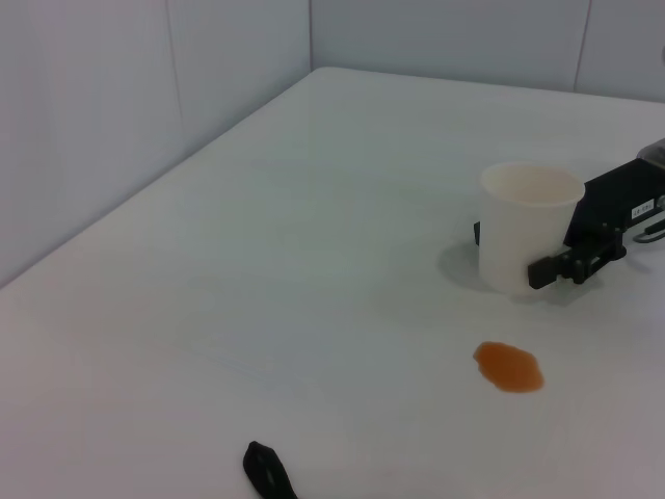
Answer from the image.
1. Verify: the cup at (529, 230) has smaller depth from the camera than the spot at (341, 457).
No
2. Check: the blotch at (508, 366) nearer than 28 centimeters to camera?
No
3. Estimate the camera's range to the spot at (193, 217).
Its depth is about 55.1 centimeters.
